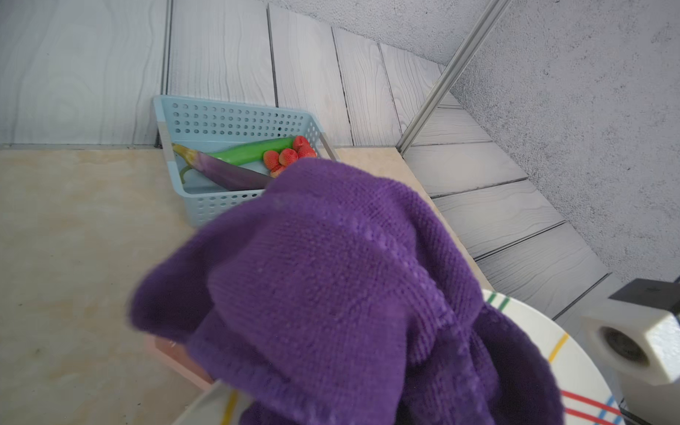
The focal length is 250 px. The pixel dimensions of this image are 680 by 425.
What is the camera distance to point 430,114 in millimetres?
728

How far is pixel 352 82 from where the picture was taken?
23.32 inches

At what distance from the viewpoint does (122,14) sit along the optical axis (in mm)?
337

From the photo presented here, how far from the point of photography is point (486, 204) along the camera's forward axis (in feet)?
2.21

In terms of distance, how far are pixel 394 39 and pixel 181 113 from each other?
1.540 ft

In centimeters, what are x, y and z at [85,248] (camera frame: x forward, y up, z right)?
(32.6, -4.3, -32.2)

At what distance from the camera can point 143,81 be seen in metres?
0.39

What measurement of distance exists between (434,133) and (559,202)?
363 mm

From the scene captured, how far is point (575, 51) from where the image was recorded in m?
0.49

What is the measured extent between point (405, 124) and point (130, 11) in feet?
2.18

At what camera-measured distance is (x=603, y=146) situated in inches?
19.23

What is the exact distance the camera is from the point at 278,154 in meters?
0.52

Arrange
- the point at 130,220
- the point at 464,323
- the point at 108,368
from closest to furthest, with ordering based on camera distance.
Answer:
the point at 464,323 → the point at 108,368 → the point at 130,220

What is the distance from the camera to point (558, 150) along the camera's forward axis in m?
0.55

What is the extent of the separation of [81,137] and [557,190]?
36.48 inches

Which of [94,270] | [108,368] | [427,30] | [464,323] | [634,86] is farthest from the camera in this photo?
[427,30]

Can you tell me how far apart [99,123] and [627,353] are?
0.62 metres

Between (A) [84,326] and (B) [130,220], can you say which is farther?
(B) [130,220]

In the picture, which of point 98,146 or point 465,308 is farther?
point 98,146

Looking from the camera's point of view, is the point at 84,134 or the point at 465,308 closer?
the point at 465,308

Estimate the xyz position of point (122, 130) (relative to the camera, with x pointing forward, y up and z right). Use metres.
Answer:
(0.417, 0.124, -0.350)

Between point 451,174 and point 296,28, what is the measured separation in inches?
21.28

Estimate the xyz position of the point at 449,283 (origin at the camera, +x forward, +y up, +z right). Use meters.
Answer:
(0.063, -0.017, 0.028)
